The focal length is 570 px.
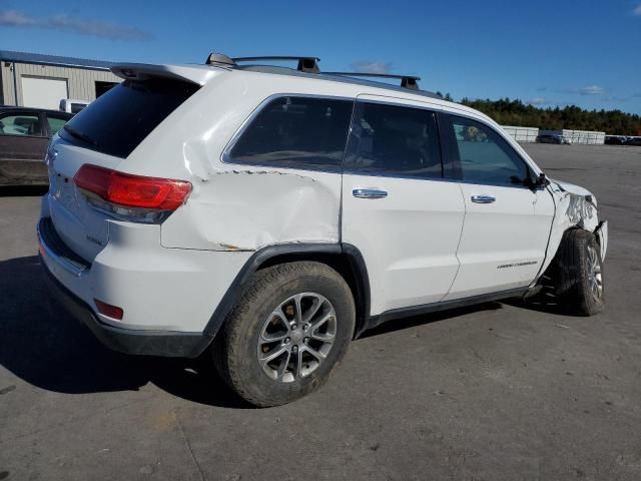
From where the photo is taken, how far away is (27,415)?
10.0 feet

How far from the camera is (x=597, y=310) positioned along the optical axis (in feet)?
17.2

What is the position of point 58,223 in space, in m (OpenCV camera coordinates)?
(-1.58, -0.10, 3.43)

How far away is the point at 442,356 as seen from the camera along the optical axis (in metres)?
4.17

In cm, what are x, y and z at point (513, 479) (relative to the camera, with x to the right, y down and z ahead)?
(93, 115, 275)

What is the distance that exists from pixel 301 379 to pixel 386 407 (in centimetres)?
52

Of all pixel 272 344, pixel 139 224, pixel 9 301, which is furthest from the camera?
pixel 9 301

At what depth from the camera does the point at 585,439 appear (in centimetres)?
313

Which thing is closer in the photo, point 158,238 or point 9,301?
point 158,238

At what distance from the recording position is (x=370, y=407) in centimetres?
334

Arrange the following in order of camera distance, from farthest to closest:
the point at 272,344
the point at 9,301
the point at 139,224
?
the point at 9,301
the point at 272,344
the point at 139,224

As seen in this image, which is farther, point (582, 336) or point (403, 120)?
point (582, 336)

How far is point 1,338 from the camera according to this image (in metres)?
3.99

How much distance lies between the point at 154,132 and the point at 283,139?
27.5 inches

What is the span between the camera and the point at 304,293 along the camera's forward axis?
3189 mm

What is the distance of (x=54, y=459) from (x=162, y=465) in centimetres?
51

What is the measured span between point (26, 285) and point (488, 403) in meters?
4.06

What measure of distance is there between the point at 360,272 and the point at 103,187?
150 cm

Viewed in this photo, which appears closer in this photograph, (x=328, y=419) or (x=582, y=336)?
(x=328, y=419)

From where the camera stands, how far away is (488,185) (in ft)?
13.8

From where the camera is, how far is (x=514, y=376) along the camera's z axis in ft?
12.8

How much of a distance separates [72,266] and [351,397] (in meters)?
1.77

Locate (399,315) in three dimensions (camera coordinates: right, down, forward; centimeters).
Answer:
(53, 50, 383)
